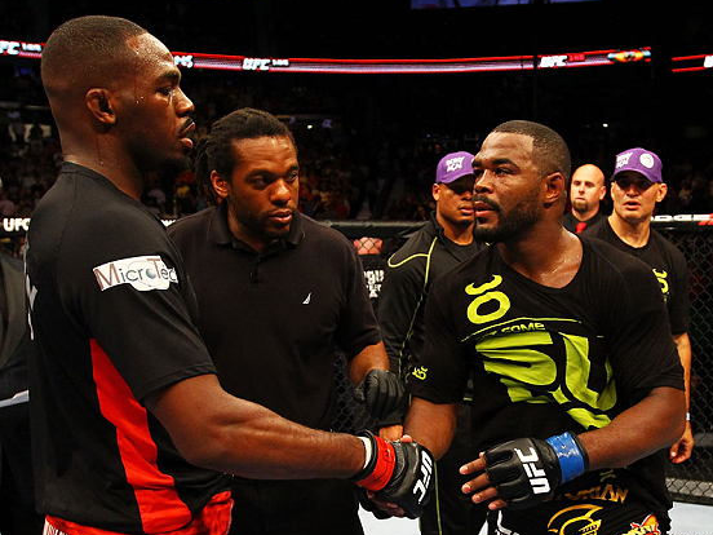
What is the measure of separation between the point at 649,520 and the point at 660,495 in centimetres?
8

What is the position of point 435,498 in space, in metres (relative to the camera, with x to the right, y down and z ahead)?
(0.31, 0.91, 3.22)

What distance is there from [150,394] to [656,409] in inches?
46.7

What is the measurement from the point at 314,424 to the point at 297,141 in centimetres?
1471

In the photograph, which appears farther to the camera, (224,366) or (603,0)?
(603,0)

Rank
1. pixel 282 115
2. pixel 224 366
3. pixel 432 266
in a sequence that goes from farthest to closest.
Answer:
pixel 282 115
pixel 432 266
pixel 224 366

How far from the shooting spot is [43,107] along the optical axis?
1644cm

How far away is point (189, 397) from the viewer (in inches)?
52.4

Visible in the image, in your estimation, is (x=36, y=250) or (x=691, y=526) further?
(x=691, y=526)

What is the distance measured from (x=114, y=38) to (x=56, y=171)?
13.5 m

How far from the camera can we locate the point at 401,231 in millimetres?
4486

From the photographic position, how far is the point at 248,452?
1.38 metres

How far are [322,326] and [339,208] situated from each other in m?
10.8

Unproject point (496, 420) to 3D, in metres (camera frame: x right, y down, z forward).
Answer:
(0.35, 0.38, 2.06)

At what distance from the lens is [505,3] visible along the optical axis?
759 inches

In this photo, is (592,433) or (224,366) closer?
(592,433)

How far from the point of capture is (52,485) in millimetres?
1499

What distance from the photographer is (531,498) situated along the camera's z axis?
178 centimetres

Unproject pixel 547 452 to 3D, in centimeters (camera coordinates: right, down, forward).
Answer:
(42, 40, 179)

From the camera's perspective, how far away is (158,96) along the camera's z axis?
1526mm

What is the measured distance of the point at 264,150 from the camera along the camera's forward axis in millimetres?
2333

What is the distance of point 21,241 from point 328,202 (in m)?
8.95

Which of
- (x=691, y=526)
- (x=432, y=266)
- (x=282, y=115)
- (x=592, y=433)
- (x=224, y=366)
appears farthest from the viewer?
(x=282, y=115)
